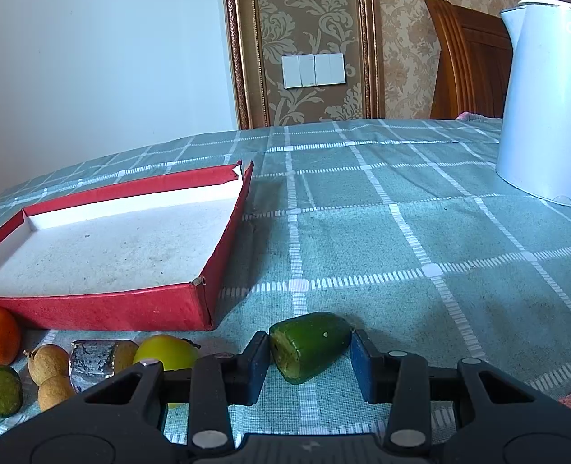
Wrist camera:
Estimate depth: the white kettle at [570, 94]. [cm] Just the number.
23.5

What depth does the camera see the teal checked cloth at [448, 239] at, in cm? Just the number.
24.4

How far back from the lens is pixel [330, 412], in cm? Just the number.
13.4

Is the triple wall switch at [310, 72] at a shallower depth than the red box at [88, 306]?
no

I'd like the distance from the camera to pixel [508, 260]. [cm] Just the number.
20.9

